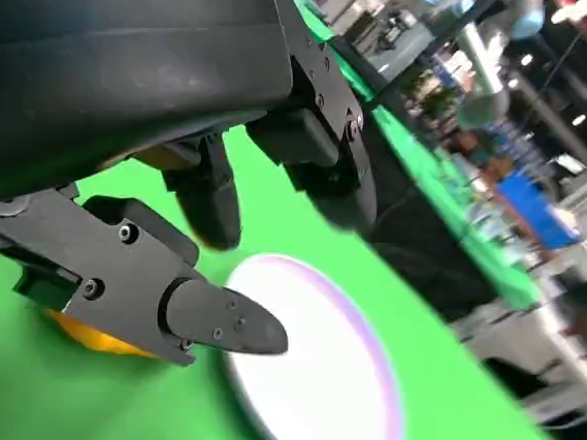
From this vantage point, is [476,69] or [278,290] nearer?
[278,290]

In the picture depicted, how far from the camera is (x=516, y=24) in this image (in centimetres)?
154.7

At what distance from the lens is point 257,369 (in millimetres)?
302

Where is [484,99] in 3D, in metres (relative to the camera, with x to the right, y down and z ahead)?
(0.735, -0.466, 1.536)

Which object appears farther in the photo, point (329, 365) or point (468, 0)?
point (468, 0)

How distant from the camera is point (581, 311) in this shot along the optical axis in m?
1.262

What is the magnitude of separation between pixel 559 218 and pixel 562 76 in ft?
16.353

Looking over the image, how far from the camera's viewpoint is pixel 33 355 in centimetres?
20.6

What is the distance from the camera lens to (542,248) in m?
1.063

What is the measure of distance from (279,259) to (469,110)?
4.958ft

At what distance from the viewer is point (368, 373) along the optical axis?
15.54 inches

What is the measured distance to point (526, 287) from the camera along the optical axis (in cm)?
100.9

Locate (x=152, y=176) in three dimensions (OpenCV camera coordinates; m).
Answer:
(-0.130, -0.041, 0.376)

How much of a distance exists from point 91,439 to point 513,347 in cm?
146.5

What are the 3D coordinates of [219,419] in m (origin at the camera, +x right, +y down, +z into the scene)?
(-0.047, 0.126, 0.257)

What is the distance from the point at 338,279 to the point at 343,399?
17.7cm

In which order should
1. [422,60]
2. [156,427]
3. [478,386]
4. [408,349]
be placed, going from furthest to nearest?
1. [422,60]
2. [478,386]
3. [408,349]
4. [156,427]

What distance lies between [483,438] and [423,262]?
1.889 feet

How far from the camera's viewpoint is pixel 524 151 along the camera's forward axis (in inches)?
201.99

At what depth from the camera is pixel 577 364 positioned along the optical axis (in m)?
1.015

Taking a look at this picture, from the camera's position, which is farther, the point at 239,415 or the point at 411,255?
the point at 411,255

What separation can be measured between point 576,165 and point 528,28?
4307mm

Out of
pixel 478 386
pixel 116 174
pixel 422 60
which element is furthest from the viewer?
pixel 422 60
